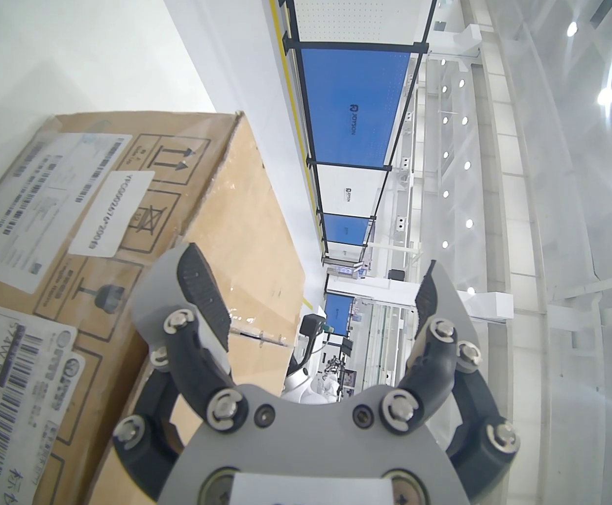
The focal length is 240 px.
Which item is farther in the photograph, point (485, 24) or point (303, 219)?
point (485, 24)

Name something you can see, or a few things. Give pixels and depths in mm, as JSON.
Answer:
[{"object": "labelled box", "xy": [93, 212], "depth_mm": 120}]

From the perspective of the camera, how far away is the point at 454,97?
5.760 m

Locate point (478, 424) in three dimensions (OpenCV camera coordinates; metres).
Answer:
(0.050, 0.050, 0.062)

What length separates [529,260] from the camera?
4054 millimetres

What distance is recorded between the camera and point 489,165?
16.306ft

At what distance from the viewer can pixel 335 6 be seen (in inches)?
61.44

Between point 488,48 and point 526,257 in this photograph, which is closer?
point 526,257

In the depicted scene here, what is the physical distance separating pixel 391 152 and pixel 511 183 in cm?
346.0

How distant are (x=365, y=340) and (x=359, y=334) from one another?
0.242m

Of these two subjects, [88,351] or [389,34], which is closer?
[88,351]

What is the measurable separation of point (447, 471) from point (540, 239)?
579.3 cm

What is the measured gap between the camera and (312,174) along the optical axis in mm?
3430

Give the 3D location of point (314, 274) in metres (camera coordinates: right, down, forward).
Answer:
(0.190, 0.489, 5.259)

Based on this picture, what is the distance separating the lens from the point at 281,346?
0.999 feet

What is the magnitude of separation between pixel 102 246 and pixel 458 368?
159mm

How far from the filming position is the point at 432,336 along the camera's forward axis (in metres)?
0.077

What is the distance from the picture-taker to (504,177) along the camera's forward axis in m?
4.409
